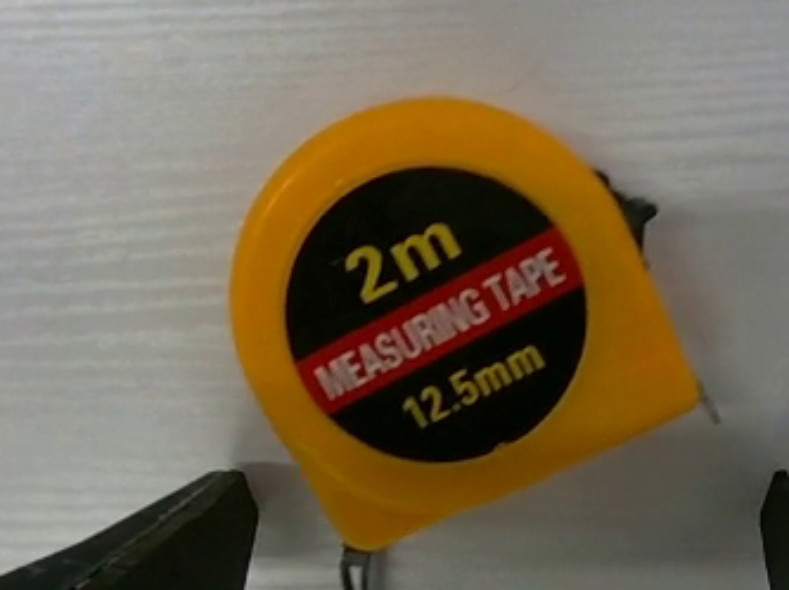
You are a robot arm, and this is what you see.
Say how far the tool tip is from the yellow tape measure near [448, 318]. 0.038m
